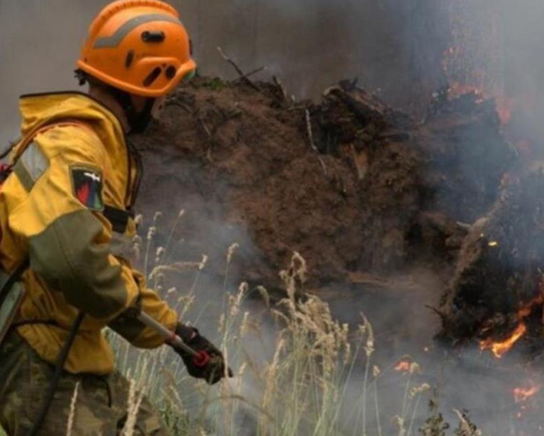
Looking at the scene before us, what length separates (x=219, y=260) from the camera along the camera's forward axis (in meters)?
12.3

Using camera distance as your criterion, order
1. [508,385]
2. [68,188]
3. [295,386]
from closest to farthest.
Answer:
[68,188], [295,386], [508,385]

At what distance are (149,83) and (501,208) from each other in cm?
538

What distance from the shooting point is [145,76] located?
6444 millimetres

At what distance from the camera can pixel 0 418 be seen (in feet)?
20.3

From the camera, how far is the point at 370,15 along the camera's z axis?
55.2 ft

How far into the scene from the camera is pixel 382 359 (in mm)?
12014

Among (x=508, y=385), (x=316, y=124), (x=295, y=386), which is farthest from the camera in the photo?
(x=316, y=124)

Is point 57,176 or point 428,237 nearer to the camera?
point 57,176

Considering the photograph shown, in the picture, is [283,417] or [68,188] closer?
[68,188]

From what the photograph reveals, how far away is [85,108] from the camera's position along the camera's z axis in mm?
6057

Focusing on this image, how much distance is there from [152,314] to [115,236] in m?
0.28

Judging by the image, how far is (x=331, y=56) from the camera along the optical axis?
662 inches

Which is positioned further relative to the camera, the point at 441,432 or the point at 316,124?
the point at 316,124

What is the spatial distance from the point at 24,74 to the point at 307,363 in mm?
9206

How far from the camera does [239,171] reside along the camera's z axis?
12.7 metres

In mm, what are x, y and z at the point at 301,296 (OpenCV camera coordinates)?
(163, 444, 12289)

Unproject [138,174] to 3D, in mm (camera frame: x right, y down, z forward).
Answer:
(-392, -127, 6408)

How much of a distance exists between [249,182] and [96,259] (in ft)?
23.5

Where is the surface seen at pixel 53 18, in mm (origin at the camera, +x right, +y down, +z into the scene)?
(-1751, -1603, 17511)

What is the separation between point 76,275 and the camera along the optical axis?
5.58m

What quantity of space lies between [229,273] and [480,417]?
6.81 feet

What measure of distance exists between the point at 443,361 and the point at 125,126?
16.2 ft
